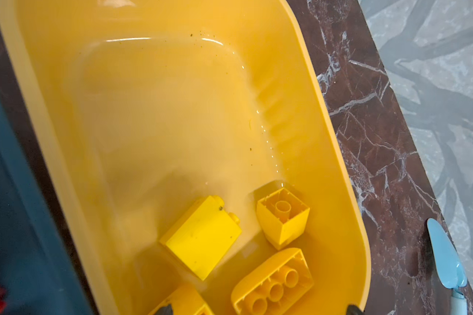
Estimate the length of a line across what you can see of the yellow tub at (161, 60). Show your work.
Physical size ≈ 16.3 cm
Edge pixels: (62, 207), (328, 118)
Size in the image = √((328 - 62)² + (207 - 118)²) = 280 px
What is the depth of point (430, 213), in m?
0.37
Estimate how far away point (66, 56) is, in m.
0.14
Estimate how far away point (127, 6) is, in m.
0.15
